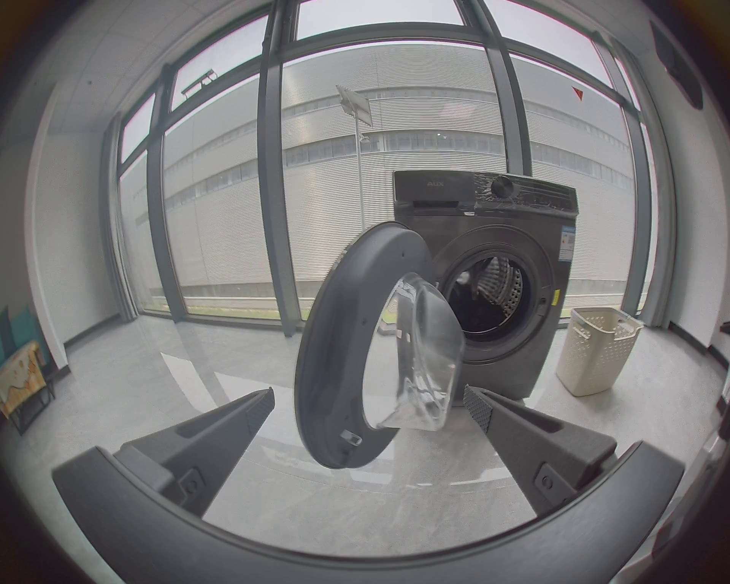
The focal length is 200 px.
Operator: Depth to the door at <365, 349>, please. Report lengths in centimetres.
Robot: 22.8
Operator: Camera distance of the spot at <304, 128>? Report lengths in centimetres.
Robot: 99.0
Operator: What depth would a depth sensor at the camera report for the spot at <335, 155>? Report lengths in centimetres.
Robot: 103.0
Operator: Is the spot at <401, 457> at a shallower depth than the spot at <265, 357>? Return a boolean.
Robot: True
